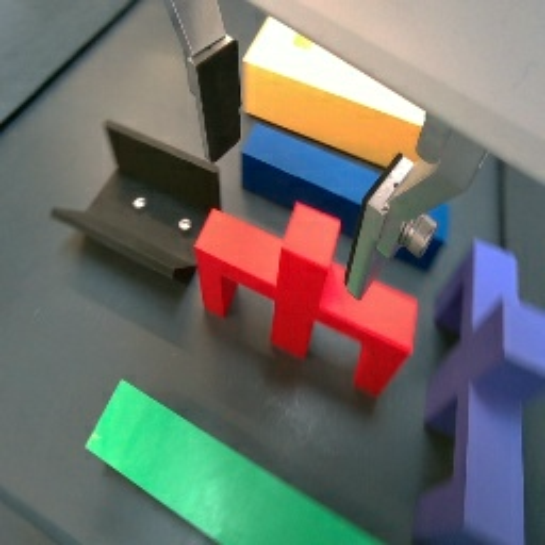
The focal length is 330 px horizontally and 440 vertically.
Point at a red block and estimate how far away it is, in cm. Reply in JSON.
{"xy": [299, 271], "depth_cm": 20.6}
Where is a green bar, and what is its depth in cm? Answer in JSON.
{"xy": [218, 490], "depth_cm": 19.9}
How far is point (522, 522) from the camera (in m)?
0.17
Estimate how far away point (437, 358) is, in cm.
28.4
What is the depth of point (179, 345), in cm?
27.6
